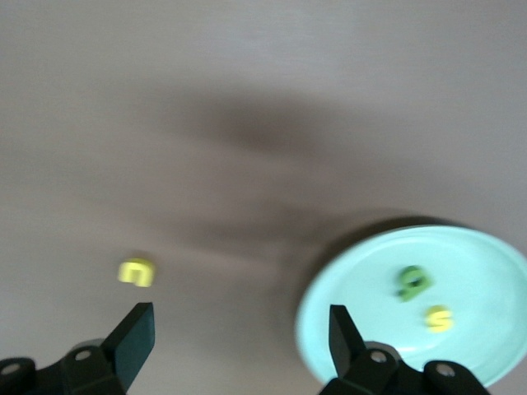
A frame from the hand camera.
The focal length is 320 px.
To be in line with the green plate located at (485, 263), the fingertips should slide 19.7 centimeters right.
Measured along the approach axis, the fingertips are short of the green plate located at (485, 263) by 10.0 centimeters.
